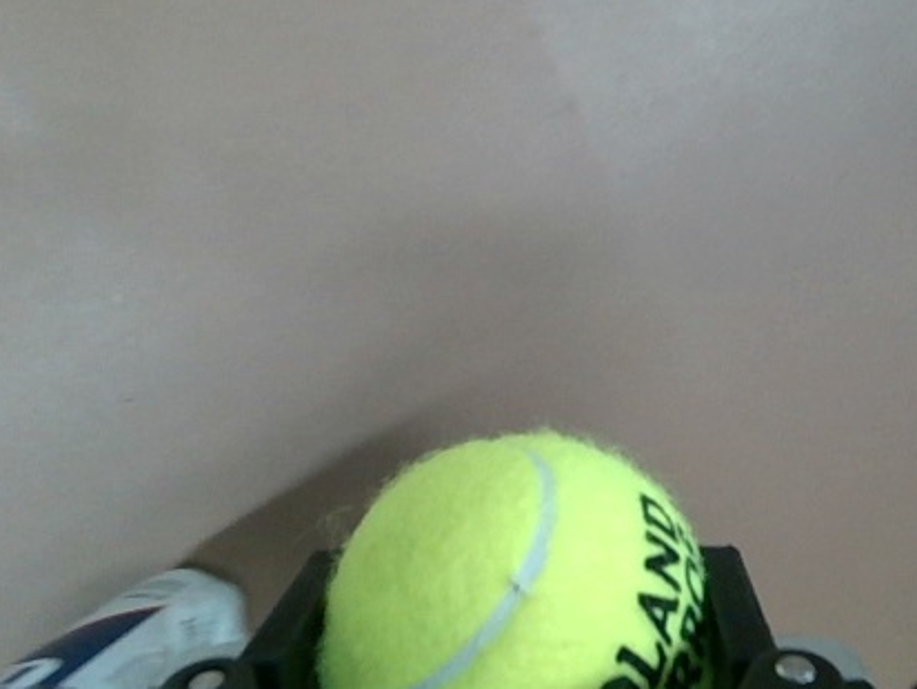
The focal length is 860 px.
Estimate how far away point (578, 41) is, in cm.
48.3
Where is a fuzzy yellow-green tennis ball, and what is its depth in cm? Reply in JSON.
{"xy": [514, 652], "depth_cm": 11.3}
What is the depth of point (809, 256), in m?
0.506
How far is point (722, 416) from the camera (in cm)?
51.7
